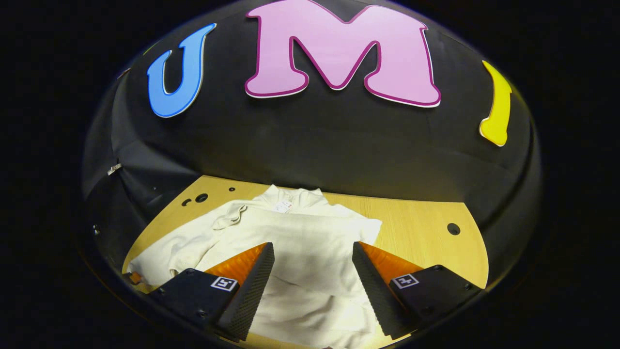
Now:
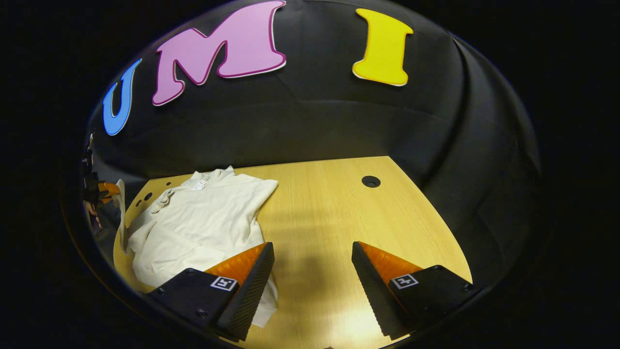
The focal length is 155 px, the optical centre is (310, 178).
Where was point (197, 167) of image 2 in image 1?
[275, 180]
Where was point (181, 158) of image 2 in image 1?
[260, 167]
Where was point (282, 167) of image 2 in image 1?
[377, 203]
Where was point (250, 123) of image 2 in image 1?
[375, 154]
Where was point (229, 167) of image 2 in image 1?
[317, 191]
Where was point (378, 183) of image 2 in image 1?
[458, 231]
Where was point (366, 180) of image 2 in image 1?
[450, 227]
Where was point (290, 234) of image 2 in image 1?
hidden
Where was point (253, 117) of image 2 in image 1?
[383, 149]
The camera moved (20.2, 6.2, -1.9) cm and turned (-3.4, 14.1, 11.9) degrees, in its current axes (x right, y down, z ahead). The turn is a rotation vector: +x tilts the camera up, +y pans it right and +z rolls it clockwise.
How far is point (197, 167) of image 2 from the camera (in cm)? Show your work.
In image 1: (275, 180)
Lens distortion: too large to triangulate
Depth ≈ 46.6 cm
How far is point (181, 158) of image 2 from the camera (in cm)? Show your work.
In image 1: (260, 167)
Lens distortion: too large to triangulate
Depth ≈ 40.9 cm
